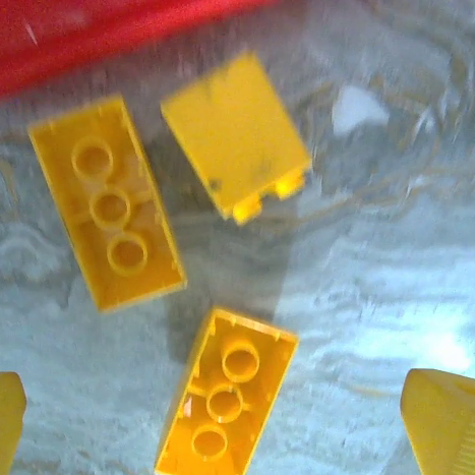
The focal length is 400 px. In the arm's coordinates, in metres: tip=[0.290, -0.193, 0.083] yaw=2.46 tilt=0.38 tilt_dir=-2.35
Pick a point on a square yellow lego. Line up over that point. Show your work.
Square yellow lego: at (235, 131)
Going straight down, the gripper lands at: (205, 336)
Error right in the image ≈ 0.008 m
Error up in the image ≈ 0.066 m
Image right, in the arm's axes = (cos(yaw), sin(yaw)) = (cos(2.46), sin(2.46)) = (-0.777, 0.630)
Image up, in the arm's axes = (-sin(yaw), cos(yaw)) = (-0.630, -0.777)
Move = error right × image right + error up × image up = 0.008 × (-0.777, 0.630) + 0.066 × (-0.630, -0.777) = (-0.048, -0.046) m
Goal = tip + move = (0.290, -0.193) + (-0.048, -0.046) = (0.242, -0.239) m
Distance to move = √((-0.048)² + (-0.046)²) = 0.066 m
Already lined up (within 0.02 m)? 0.066 ≥ 0.02, so no
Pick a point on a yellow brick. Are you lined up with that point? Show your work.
Yellow brick: at (91, 153)
Going straight down, the gripper lands at: (205, 336)
Error right in the image ≈ -0.038 m
Error up in the image ≈ 0.062 m
Image right, in the arm's axes = (cos(yaw), sin(yaw)) = (cos(2.46), sin(2.46)) = (-0.777, 0.630)
Image up, in the arm's axes = (-sin(yaw), cos(yaw)) = (-0.630, -0.777)
Move = error right × image right + error up × image up = -0.038 × (-0.777, 0.630) + 0.062 × (-0.630, -0.777) = (-0.010, -0.072) m
Goal = tip + move = (0.290, -0.193) + (-0.010, -0.072) = (0.280, -0.265) m
Distance to move = √((-0.010)² + (-0.072)²) = 0.073 m
Lined up (within 0.02 m)? 0.073 ≥ 0.02, so no
